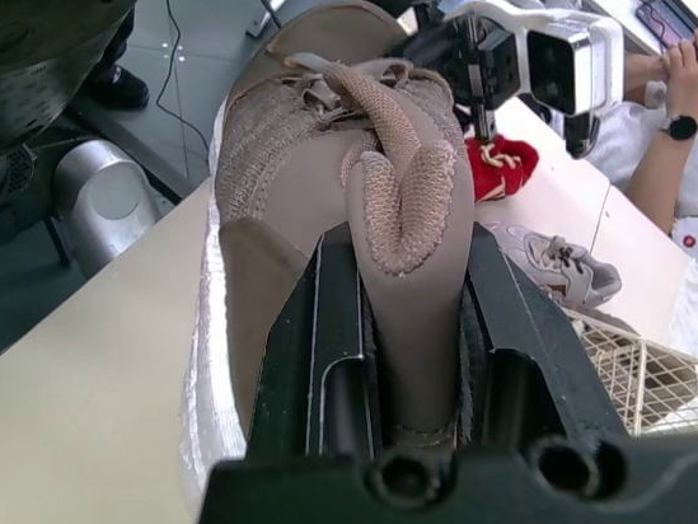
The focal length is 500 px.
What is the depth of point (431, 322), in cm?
6.8
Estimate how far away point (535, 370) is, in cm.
5.9
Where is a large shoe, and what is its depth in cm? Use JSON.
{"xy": [561, 266], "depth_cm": 50.7}
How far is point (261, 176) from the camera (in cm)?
11.9
